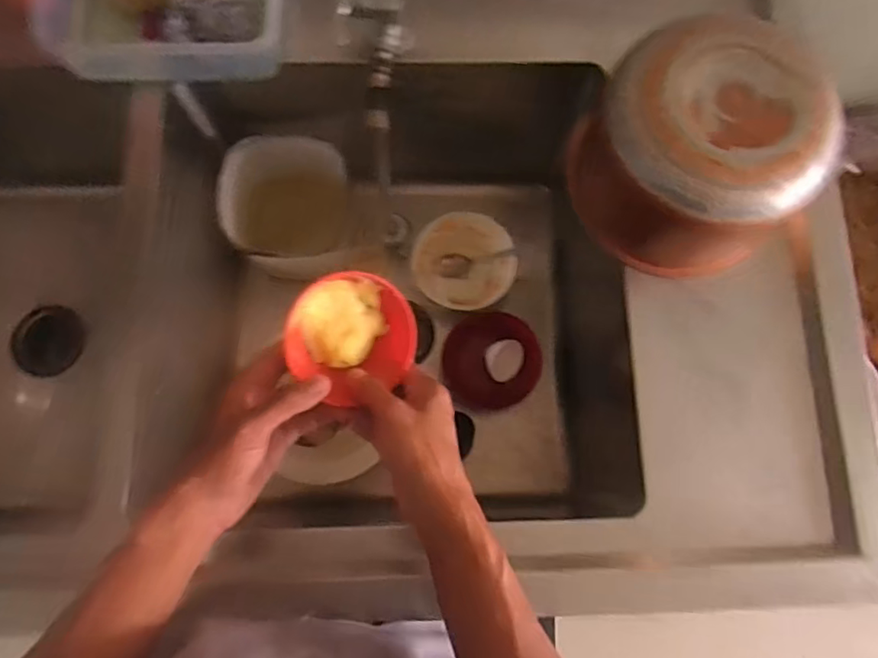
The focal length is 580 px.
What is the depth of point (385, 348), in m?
0.457
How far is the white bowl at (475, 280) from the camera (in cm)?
88.8
